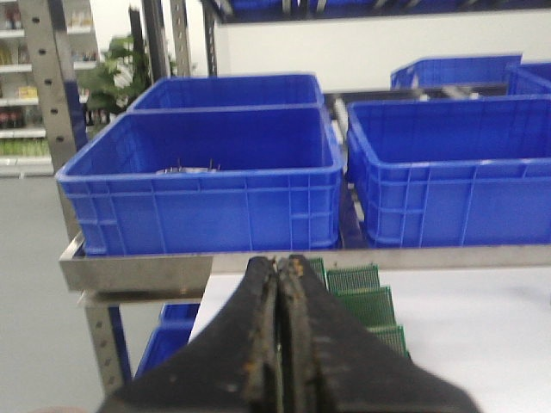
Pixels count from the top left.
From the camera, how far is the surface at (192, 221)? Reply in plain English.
I'd estimate 629 millimetres.
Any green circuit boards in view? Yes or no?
Yes
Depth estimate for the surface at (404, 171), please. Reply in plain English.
Maybe 586 millimetres.
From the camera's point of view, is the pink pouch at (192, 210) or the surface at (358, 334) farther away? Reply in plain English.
This photo doesn't show any pink pouch.
